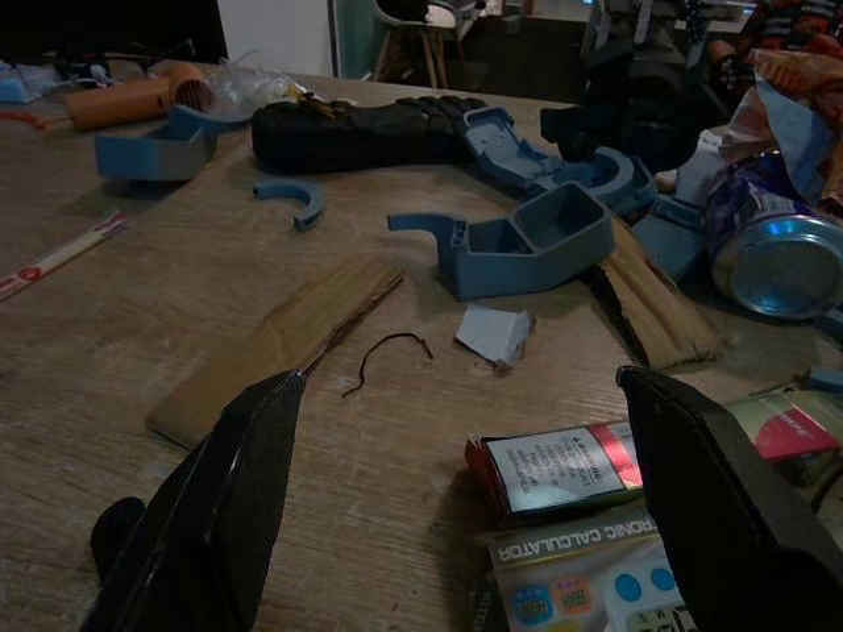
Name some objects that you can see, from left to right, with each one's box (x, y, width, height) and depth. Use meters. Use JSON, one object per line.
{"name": "chopstick in paper wrapper", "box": [0, 212, 128, 90], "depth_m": 0.314}
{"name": "orange cylinder", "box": [63, 62, 150, 68], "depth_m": 0.491}
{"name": "blue plastic part", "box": [95, 105, 155, 77], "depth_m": 0.399}
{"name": "cardboard piece", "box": [146, 257, 257, 191], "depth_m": 0.275}
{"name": "black pouch", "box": [252, 96, 234, 76], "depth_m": 0.420}
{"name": "blue plastic part", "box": [253, 178, 74, 54], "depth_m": 0.393}
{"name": "blue plastic part", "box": [387, 183, 227, 117], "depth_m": 0.339}
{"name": "blue plastic part", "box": [464, 107, 129, 87], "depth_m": 0.441}
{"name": "calculator box", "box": [465, 423, 178, 101], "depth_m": 0.186}
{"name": "calculator box", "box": [489, 506, 205, 126], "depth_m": 0.171}
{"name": "cardboard piece", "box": [594, 217, 129, 152], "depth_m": 0.284}
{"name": "blue plastic part", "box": [632, 213, 74, 69], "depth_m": 0.330}

